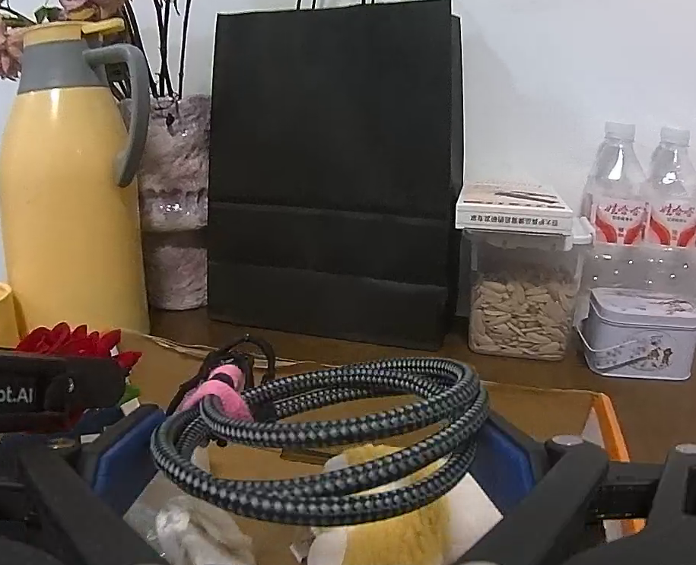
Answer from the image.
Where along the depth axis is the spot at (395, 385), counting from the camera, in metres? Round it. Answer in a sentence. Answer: The depth is 0.14m.
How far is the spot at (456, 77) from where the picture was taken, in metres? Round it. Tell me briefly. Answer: Approximately 0.48m.
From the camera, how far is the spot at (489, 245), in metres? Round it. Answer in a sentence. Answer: It's about 0.50m away.
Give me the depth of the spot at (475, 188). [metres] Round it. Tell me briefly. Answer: 0.53m or so.
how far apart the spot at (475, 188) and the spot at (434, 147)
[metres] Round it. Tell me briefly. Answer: 0.07m or so.
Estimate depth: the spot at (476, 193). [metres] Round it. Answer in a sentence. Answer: The camera is 0.50m from the spot at (476, 193).
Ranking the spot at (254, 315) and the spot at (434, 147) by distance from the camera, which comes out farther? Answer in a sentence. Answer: I think the spot at (254, 315).
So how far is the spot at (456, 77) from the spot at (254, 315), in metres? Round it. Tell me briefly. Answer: Just about 0.31m.
